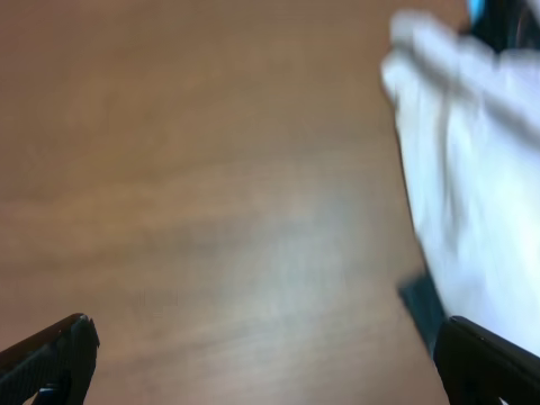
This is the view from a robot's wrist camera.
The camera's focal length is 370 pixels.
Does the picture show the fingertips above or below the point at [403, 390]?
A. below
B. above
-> B. above
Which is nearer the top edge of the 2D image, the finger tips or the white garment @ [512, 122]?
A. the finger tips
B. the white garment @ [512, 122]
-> B. the white garment @ [512, 122]
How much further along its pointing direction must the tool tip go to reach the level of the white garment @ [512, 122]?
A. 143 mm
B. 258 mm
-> B. 258 mm
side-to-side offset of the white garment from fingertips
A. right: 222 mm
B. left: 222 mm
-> A. right: 222 mm
